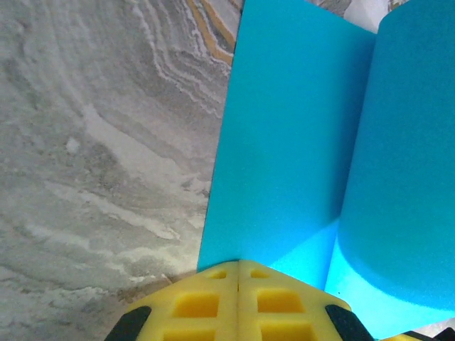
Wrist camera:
**Give me the in-plane correction for aiming the gripper at the paper at [284, 142].**
1.4 cm to the right and 4.4 cm up

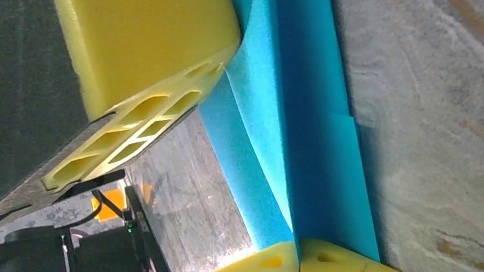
**Give me the in-plane correction for aiming the gripper at the paper at [309, 81].**
0.2 cm to the right and 4.1 cm up

